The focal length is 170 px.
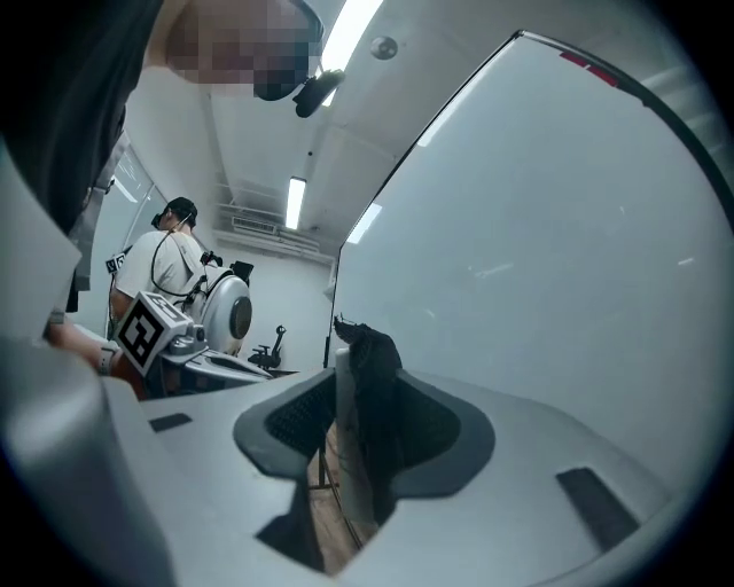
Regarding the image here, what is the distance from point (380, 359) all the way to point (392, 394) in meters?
0.021

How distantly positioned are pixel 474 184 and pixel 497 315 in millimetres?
207

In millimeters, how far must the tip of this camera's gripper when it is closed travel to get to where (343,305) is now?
740

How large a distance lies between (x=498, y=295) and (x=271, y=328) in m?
3.931

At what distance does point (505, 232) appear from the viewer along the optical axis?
0.178m

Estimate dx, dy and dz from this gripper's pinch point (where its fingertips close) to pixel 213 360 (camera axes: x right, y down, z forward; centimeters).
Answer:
(-19.6, 4.3, 7.1)

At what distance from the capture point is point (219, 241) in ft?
10.390

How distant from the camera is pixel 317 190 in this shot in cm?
255.6

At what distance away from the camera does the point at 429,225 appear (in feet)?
1.064

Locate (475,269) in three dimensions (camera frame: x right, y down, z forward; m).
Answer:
(0.152, -0.026, 0.217)

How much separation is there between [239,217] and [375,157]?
9.180ft

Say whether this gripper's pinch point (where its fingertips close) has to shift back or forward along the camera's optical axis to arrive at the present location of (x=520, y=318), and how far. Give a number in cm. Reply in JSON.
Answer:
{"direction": "forward", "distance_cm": 4.4}

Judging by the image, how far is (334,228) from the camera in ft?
11.536

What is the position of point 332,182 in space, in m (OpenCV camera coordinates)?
(-0.520, -1.630, 2.407)

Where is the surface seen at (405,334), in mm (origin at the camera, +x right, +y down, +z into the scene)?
(81, 94, 344)

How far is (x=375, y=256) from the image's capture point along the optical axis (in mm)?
563

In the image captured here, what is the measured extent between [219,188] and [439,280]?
380.7 centimetres

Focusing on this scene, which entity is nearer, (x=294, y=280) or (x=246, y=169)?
(x=246, y=169)

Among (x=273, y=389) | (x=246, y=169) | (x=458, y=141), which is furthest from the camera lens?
(x=246, y=169)

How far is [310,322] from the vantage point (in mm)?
3767

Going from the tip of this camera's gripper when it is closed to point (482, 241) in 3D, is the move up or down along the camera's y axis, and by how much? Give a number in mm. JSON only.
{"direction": "up", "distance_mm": 119}

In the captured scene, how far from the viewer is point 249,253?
11.403ft

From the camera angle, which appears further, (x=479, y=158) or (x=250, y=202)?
(x=250, y=202)

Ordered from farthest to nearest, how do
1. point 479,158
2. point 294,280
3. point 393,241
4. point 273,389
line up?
1. point 294,280
2. point 393,241
3. point 479,158
4. point 273,389

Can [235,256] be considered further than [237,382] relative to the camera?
Yes

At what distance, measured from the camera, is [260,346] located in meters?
3.102

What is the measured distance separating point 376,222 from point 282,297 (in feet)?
11.777
